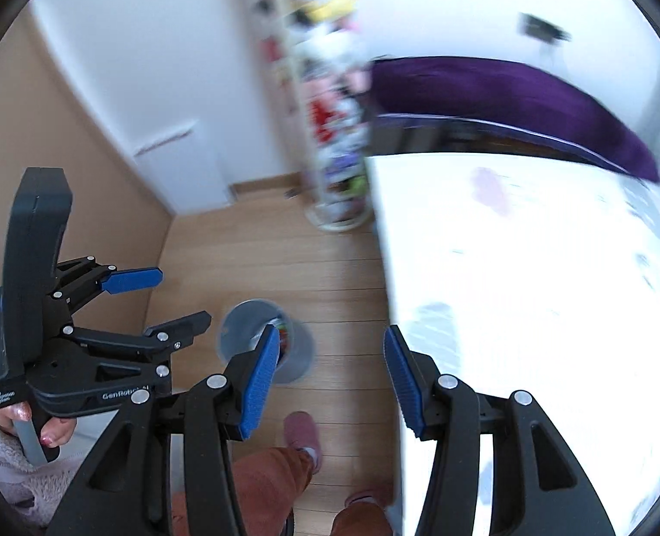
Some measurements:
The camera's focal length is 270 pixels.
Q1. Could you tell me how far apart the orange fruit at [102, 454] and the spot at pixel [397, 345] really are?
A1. no orange fruit in view

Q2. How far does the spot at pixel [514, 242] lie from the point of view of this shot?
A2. 0.449 m

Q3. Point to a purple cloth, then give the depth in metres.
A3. [505, 99], 0.495 m

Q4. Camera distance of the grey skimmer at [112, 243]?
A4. no grey skimmer in this image

